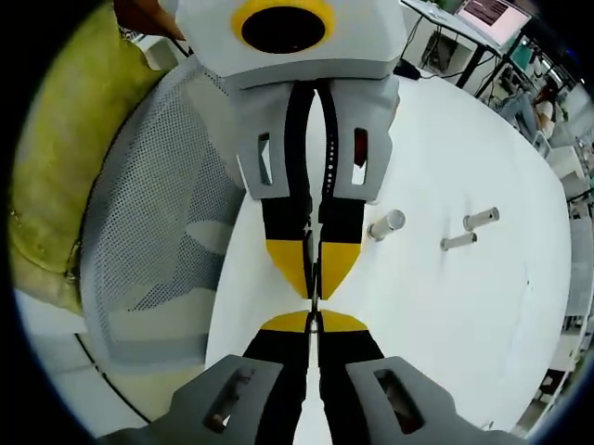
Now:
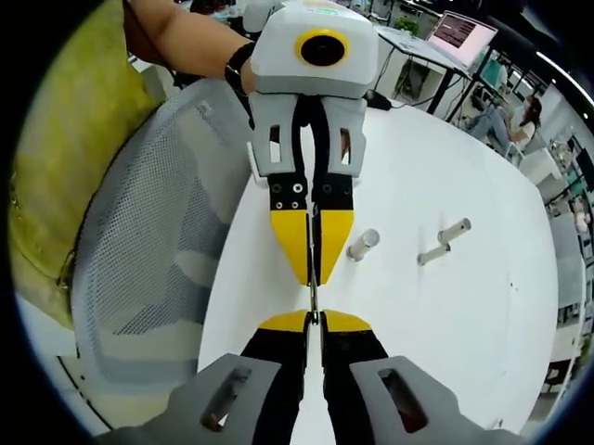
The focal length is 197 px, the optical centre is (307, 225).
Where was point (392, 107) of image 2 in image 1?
[421, 76]
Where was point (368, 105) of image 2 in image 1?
[398, 75]
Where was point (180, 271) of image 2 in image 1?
[192, 241]
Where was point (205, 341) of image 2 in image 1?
[216, 316]
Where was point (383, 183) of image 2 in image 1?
[412, 156]
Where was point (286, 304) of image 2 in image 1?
hidden
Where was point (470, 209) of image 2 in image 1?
[497, 196]
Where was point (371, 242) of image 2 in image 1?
[395, 225]
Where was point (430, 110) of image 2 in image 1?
[459, 84]
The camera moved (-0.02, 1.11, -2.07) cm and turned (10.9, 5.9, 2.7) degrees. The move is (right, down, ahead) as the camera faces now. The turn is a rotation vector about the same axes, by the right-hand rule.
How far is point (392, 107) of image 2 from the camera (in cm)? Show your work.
Match in image 1: (421, 76)
Lens distortion: too large to triangulate
Depth ≈ 42.0 cm
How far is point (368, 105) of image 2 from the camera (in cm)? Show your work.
Match in image 1: (398, 75)
Lens distortion: too large to triangulate
Depth ≈ 40.2 cm
